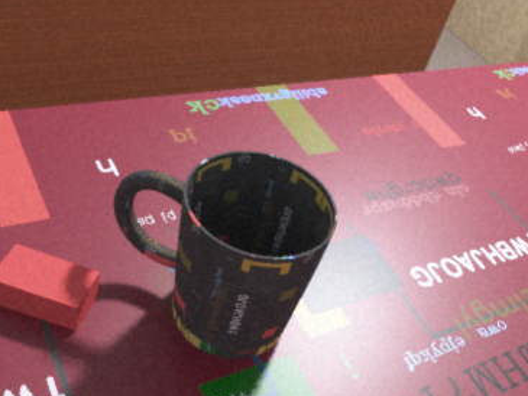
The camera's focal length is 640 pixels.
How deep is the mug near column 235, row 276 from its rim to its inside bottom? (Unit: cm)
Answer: 8 centimeters
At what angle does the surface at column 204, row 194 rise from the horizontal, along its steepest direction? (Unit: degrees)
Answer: 87°
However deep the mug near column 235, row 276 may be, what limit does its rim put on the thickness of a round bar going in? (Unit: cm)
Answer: 7 centimeters
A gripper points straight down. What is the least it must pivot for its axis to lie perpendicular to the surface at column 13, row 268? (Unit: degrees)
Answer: 0°
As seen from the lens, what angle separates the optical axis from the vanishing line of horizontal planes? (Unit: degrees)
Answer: 41°
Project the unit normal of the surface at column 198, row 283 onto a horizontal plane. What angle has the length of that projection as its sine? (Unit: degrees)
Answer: 87°
